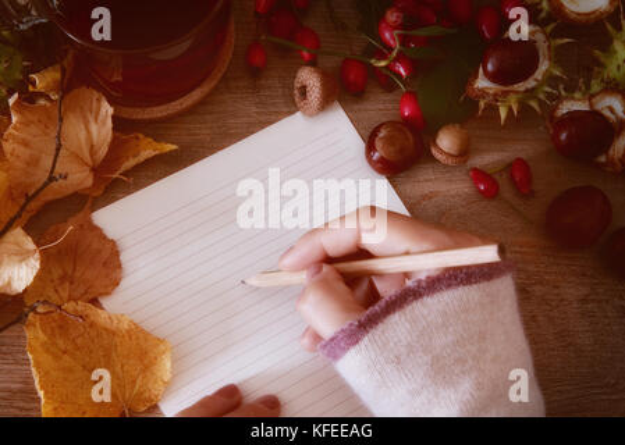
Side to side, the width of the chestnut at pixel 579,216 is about 3 cm.
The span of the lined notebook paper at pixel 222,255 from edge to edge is 14 cm.
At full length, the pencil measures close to 13 cm.
